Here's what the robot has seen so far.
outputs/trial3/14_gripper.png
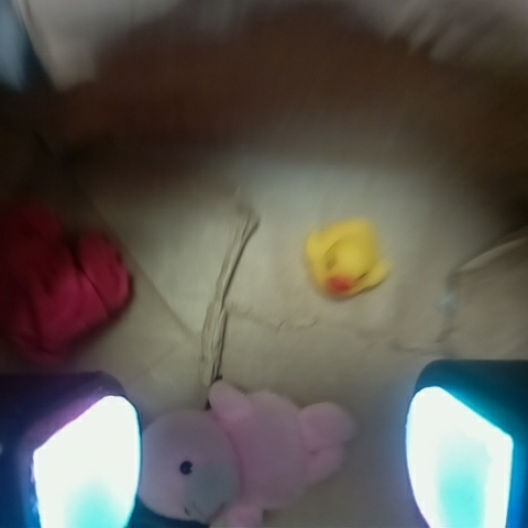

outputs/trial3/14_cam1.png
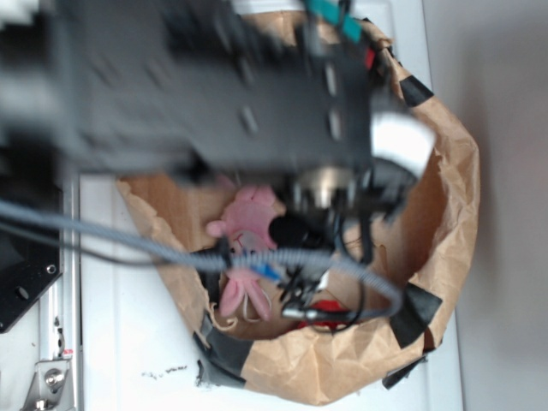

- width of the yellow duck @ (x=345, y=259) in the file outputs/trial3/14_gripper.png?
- 0.032 metres
